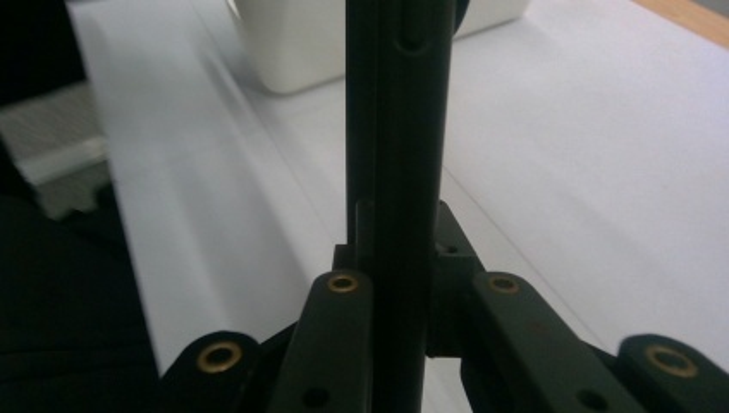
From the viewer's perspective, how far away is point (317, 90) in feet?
0.99

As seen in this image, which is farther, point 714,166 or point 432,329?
point 714,166

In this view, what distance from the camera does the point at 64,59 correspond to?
3.410 feet

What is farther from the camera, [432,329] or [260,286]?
[260,286]

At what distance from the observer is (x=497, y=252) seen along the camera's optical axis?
0.22m

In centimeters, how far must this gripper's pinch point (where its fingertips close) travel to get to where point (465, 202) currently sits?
14.1

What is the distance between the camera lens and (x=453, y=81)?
1.015ft

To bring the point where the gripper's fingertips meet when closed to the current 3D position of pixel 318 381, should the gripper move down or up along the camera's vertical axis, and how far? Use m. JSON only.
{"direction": "down", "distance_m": 0.017}

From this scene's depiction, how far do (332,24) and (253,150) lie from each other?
104 millimetres

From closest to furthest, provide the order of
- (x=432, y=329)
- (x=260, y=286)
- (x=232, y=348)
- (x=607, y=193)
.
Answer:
1. (x=232, y=348)
2. (x=432, y=329)
3. (x=260, y=286)
4. (x=607, y=193)

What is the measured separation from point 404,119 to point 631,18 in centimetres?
42.7

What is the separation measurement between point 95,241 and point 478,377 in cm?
32.8

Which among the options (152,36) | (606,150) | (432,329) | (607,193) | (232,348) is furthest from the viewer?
(152,36)

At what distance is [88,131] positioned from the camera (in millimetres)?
1160

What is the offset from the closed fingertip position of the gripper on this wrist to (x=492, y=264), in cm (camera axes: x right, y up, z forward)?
(6.6, -2.7, 10.5)

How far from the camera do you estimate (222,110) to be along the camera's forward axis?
289 millimetres

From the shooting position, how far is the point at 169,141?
0.27 metres

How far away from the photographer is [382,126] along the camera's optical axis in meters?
0.07

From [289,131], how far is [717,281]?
0.28 meters

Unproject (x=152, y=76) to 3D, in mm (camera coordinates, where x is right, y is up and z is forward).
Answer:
(-177, 108, 311)

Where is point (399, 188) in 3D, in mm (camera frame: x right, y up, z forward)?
(7, 3, 70)

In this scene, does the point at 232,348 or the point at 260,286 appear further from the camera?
the point at 260,286

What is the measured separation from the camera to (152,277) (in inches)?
8.38

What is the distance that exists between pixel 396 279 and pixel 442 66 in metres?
0.04

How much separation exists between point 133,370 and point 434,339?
0.593 ft

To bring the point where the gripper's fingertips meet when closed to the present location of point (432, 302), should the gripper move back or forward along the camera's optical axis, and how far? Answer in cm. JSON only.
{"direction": "back", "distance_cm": 3.3}

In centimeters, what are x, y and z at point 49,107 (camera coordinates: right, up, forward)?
(-102.2, 31.9, 120.4)
